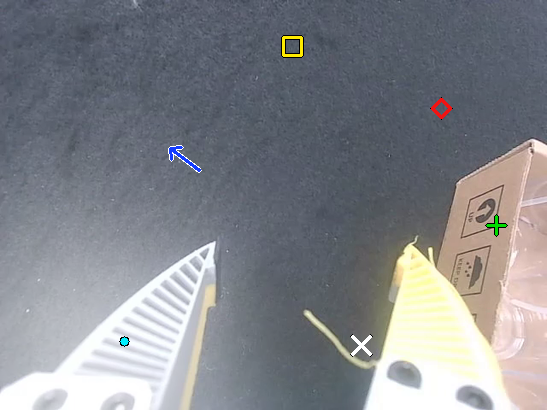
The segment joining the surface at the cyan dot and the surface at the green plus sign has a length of 0.164 m.
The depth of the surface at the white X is 0.181 m.
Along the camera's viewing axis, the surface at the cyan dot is 0.085 m out.
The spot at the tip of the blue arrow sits 0.197 m from the camera.
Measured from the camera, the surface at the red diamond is 0.236 m away.
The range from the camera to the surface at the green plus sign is 0.176 m.
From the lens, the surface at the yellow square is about 0.232 m away.
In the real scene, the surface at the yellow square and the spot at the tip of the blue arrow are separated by 0.098 m, point to point.
